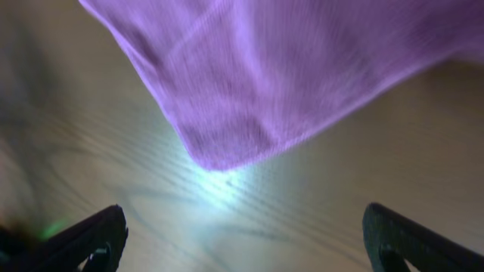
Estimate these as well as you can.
From where the picture was taken, the purple microfibre cloth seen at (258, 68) is about 17.5 cm away.
The gripper is lined up with the purple microfibre cloth once it moves 1.3 cm to the right and 4.2 cm up.
